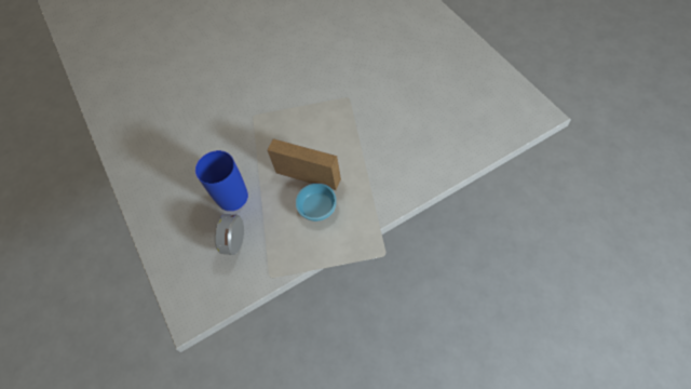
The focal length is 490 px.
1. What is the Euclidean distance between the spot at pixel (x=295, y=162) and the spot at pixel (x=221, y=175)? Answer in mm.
179
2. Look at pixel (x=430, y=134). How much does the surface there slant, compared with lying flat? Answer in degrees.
0
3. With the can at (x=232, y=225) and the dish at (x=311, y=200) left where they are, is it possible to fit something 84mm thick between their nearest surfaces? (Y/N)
Y
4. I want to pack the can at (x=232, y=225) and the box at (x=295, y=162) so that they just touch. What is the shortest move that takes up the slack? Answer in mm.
145
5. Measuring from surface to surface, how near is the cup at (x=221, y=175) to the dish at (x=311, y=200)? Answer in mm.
118
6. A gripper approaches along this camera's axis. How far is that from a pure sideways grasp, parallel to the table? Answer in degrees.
60
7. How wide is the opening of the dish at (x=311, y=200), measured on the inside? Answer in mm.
82
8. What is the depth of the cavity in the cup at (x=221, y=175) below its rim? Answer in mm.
127
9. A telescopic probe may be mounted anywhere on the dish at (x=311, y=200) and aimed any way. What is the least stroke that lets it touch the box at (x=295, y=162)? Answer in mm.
8
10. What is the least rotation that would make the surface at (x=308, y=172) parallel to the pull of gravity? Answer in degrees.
0
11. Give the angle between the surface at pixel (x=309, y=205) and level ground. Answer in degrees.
1
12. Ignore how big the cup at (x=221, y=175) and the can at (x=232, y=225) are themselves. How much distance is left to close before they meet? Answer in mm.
31
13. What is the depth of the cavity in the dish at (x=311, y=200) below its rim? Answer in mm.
23
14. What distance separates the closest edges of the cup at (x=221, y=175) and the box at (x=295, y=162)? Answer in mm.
73
